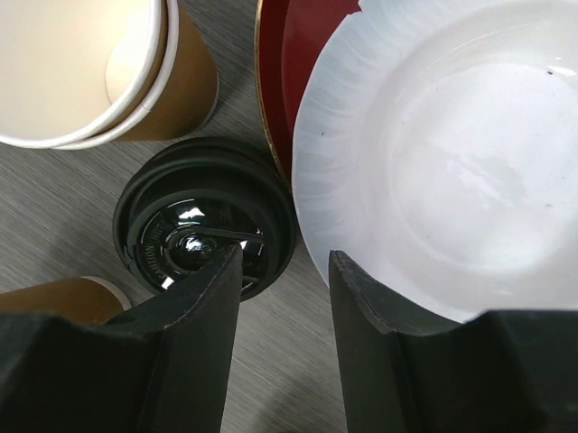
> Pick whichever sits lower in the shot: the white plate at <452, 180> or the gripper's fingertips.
The gripper's fingertips are lower in the shot.
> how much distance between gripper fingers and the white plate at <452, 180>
Distance is 4.1 inches.
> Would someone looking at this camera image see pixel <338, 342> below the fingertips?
Yes.
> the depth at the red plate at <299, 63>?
Its depth is about 7.8 inches.
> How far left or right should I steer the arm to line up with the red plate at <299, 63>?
For the red plate at <299, 63>: 0.3 inches to the right.
